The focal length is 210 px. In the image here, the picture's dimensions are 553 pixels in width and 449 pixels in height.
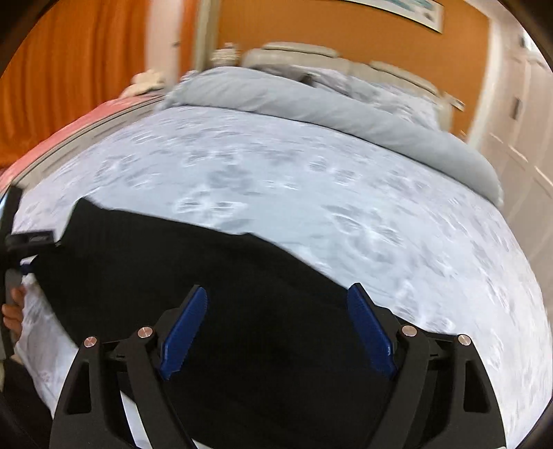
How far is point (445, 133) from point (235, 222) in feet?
3.373

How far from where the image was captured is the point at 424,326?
215mm

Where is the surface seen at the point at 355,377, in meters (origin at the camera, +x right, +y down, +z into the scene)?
(0.065, 0.121, 0.140)

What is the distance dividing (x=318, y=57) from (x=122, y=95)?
1.949 m

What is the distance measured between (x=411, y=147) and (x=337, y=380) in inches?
33.48

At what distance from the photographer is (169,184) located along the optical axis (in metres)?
0.377

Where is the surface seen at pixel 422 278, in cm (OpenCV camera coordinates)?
(22.4, 7.2, 27.3)

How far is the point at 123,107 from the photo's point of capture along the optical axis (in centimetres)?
120.5

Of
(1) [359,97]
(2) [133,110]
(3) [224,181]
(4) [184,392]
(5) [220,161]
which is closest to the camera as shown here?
(4) [184,392]

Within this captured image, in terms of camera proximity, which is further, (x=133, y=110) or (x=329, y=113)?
(x=133, y=110)

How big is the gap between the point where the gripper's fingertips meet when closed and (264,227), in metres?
0.194

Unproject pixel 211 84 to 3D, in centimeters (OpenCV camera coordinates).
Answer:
(-33.5, -75.2, 85.5)

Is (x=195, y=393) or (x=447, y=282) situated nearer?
(x=195, y=393)

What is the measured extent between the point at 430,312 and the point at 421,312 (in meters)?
0.019

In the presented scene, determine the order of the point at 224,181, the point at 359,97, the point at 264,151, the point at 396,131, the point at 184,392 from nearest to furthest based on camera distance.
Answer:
the point at 184,392 < the point at 224,181 < the point at 264,151 < the point at 396,131 < the point at 359,97

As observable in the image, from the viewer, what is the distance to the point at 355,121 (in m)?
0.728

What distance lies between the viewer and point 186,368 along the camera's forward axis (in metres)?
0.136

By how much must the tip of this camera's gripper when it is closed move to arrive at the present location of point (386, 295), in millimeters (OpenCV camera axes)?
(142, 46, 121)

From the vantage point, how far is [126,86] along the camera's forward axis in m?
1.462

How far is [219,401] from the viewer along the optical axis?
4.77 inches

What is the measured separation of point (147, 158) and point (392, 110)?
1211 millimetres

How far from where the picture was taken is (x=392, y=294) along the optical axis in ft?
0.821

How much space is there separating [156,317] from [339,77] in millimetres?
1433

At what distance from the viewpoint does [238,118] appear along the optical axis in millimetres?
755

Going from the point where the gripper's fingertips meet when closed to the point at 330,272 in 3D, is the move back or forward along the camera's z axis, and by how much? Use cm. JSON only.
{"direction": "forward", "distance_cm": 14.0}

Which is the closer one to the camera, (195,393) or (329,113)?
(195,393)

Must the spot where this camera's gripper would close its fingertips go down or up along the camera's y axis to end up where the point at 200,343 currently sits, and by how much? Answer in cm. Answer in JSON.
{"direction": "down", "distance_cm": 5.6}
